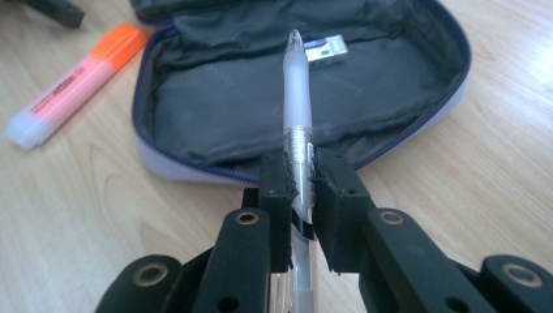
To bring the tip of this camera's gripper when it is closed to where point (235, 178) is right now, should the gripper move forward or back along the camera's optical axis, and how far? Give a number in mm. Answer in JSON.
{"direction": "forward", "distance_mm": 33}

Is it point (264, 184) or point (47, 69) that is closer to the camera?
point (264, 184)

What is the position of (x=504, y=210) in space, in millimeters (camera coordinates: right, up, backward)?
(141, -34, -174)

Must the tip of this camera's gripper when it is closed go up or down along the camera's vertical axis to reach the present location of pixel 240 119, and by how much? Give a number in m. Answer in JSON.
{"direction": "up", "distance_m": 0.032}

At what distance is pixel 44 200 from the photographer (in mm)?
178

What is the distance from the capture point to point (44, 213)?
0.573ft

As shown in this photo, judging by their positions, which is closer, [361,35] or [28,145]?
[28,145]

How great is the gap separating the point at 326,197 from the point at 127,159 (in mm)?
157

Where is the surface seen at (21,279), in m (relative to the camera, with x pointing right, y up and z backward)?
(-0.143, -0.069, -0.159)

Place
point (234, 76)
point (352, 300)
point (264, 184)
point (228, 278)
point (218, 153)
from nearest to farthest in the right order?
1. point (228, 278)
2. point (264, 184)
3. point (352, 300)
4. point (218, 153)
5. point (234, 76)

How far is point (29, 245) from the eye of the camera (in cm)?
16.6

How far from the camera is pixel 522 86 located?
0.215 meters

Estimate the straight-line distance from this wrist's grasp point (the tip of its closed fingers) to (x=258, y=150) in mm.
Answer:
70

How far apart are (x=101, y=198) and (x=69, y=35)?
161 millimetres

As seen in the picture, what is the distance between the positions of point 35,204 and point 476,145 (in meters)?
0.292

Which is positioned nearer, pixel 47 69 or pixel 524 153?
pixel 524 153

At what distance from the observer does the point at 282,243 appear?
0.256 ft

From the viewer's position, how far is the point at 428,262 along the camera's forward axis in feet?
0.179

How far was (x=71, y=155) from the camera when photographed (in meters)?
0.192

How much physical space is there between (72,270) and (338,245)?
16.2cm

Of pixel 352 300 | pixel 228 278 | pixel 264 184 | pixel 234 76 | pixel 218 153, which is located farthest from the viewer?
pixel 234 76

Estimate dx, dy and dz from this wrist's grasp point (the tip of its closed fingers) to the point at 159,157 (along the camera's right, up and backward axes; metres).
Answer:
(-0.070, 0.006, -0.036)

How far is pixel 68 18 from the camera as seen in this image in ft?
0.762

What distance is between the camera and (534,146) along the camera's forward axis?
192mm

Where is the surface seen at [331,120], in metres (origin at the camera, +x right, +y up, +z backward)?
(0.036, 0.023, -0.185)

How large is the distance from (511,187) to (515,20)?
0.165 m

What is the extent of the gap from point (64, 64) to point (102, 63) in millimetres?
46
